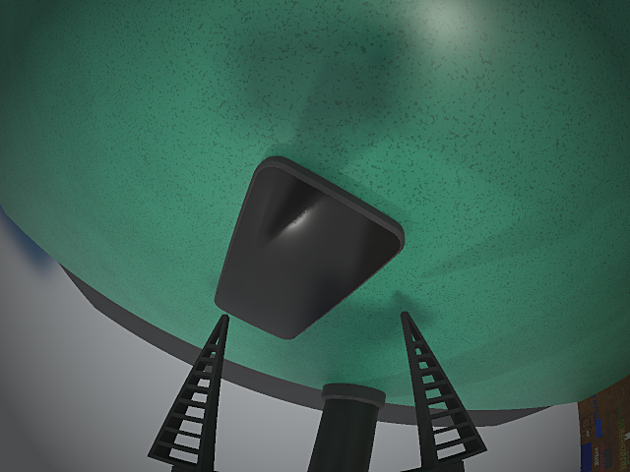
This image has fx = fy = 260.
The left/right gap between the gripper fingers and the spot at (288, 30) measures 0.8 cm left.
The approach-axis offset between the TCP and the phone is 2.3 cm.
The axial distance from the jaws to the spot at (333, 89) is 2.9 cm.
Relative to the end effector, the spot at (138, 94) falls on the left.
